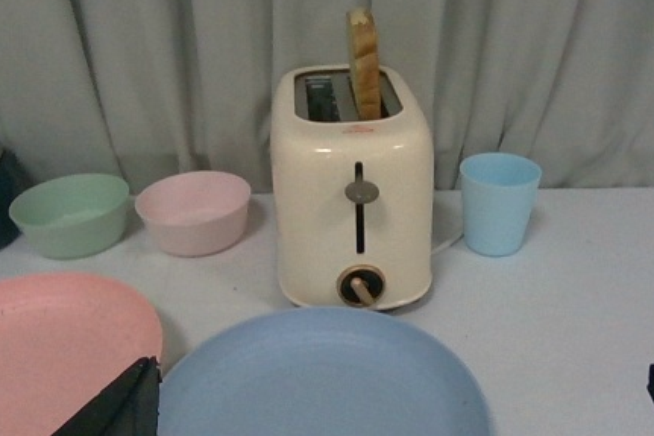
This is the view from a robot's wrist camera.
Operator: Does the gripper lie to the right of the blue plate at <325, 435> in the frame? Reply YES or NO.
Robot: YES
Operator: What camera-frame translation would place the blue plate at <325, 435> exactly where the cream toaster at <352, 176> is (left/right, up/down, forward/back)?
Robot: Right: 20 millimetres, then up: 178 millimetres, then forward: 39 millimetres
